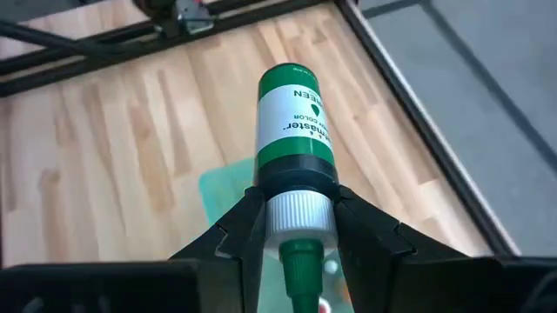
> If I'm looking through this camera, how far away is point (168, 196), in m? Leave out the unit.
0.481
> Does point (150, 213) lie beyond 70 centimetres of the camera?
No.
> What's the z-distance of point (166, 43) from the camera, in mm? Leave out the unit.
587
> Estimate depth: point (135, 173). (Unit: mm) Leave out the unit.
495
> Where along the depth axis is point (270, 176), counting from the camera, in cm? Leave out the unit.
10.1
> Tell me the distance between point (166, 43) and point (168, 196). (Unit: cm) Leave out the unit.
32.6
